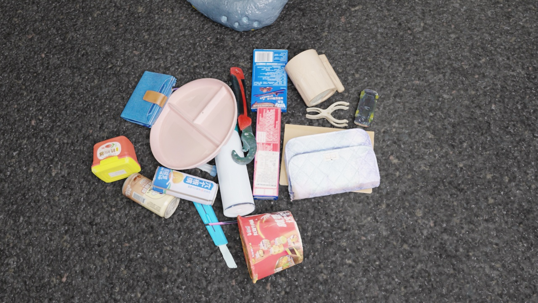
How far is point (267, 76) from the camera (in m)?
0.917
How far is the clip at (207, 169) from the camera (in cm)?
88.6
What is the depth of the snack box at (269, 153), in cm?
86.8
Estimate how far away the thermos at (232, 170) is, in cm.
84.4
